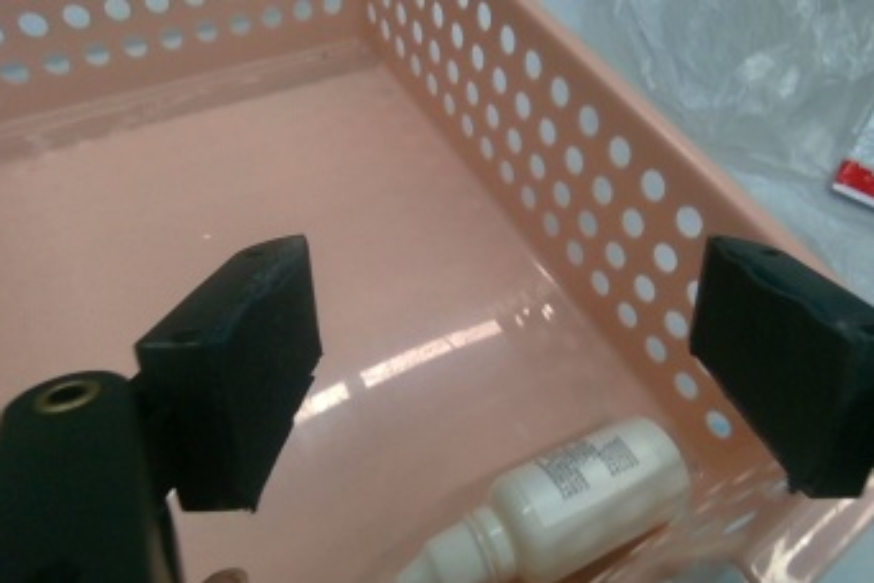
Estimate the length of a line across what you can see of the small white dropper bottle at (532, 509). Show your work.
Real size ≈ 2.9 cm
Opposite edges: (514, 472), (565, 575)
Size in the image = √((565 - 514)² + (575 - 472)²) = 115 px
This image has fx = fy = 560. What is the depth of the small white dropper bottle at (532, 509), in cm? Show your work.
Depth = focal length · real size / size in the image = 560 · 2.9 / 115 = 14.1 cm
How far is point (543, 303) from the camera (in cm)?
21.2
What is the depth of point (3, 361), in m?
0.179
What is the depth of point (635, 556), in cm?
14.9
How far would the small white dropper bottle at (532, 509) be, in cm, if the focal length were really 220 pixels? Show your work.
Depth = focal length · real size / size in the image = 220 · 2.9 / 115 = 5.5 cm
